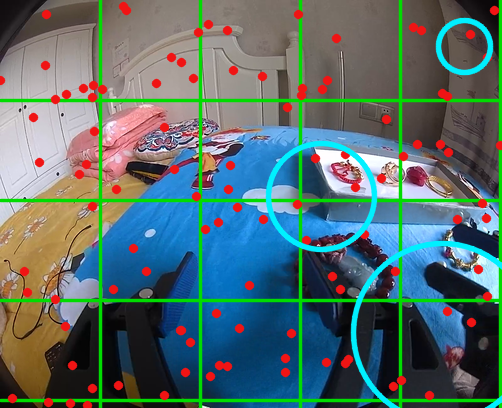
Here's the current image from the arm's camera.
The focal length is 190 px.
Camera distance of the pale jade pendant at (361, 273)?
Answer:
About 11.6 centimetres from the camera.
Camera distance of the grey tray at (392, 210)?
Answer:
About 15.8 centimetres.
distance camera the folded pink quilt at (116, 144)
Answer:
Close to 73.7 centimetres.
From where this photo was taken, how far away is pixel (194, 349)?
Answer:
About 9.1 centimetres.
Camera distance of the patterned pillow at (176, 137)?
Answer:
62.0 centimetres or so.
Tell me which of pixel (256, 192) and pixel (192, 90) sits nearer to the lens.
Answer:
Pixel (256, 192) is closer to the camera.
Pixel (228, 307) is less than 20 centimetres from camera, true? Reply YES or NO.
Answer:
YES
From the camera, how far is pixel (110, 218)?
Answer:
About 47.1 centimetres.
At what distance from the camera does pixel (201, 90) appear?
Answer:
Looks like 88.5 centimetres.
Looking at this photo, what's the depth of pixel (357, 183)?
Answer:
About 23.6 centimetres from the camera.
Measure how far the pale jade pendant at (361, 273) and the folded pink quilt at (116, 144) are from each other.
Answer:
Roughly 101.4 centimetres.
